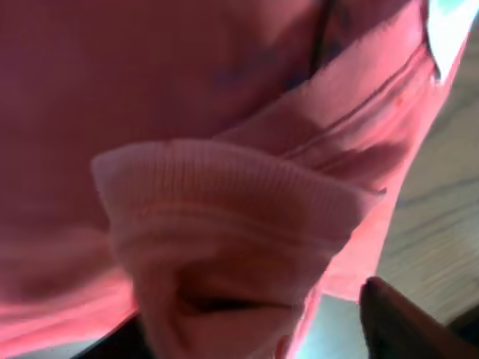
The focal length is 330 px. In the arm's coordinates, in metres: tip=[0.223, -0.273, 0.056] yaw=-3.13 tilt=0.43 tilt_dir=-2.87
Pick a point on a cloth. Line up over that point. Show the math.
Cloth: at (102, 75)
Going straight down, the gripper lands at: (220, 207)
Error right in the picture ≈ -0.040 m
Error up in the picture ≈ 0.059 m
Picture right, in the arm's axes = (cos(yaw), sin(yaw)) = (cos(-3.13), sin(-3.13)) = (-1.000, -0.012)
Picture up, in the arm's axes = (-sin(yaw), cos(yaw)) = (0.012, -1.000)
Move = error right × picture right + error up × picture up = -0.040 × (-1.000, -0.012) + 0.059 × (0.012, -1.000) = (0.041, -0.059) m
Target = tip + move = (0.223, -0.273) + (0.041, -0.059) = (0.264, -0.332) m
Distance to move = √(0.041² + (-0.059)²) = 0.072 m
Lined up before the move (within 0.02 m)? 0.072 ≥ 0.02, so no
